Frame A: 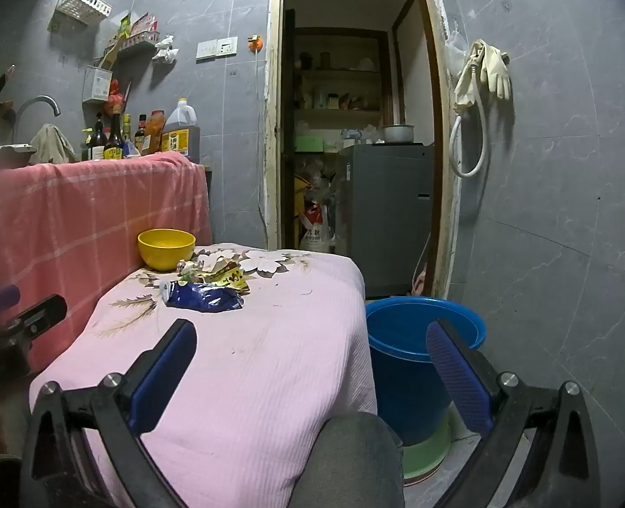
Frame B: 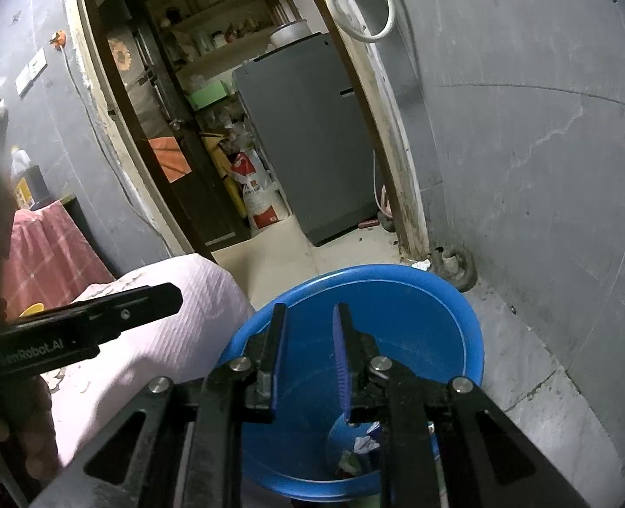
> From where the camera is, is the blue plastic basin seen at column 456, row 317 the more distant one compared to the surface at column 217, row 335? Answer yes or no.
no
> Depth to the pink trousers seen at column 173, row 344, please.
219mm
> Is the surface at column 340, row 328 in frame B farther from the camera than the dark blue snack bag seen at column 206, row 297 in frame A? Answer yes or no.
no
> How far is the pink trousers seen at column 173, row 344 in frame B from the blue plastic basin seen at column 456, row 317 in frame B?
268mm
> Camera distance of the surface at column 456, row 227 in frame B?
779mm
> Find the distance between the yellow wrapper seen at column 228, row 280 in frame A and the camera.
440mm
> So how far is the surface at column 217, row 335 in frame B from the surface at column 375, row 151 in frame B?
752mm
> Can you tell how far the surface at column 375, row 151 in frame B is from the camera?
815mm
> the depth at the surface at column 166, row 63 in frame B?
1104mm
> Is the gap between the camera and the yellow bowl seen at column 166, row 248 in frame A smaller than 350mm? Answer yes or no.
no
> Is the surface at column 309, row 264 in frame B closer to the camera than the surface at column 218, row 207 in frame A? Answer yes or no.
no
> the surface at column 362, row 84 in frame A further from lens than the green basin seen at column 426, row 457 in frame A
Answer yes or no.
yes
